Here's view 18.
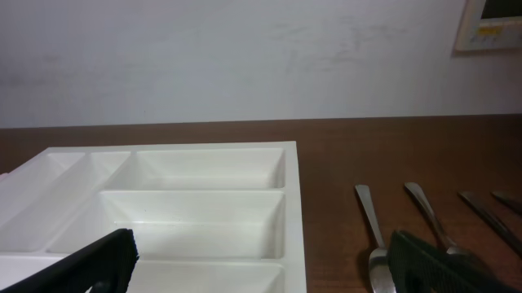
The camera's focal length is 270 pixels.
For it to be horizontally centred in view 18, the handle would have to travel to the left.
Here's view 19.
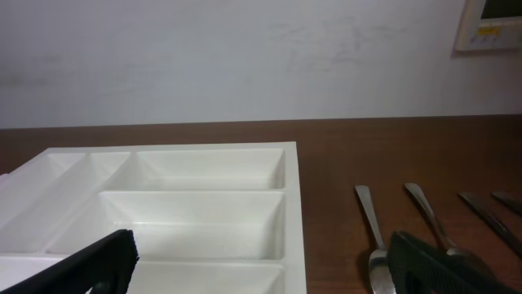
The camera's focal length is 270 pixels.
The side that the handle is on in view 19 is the right.
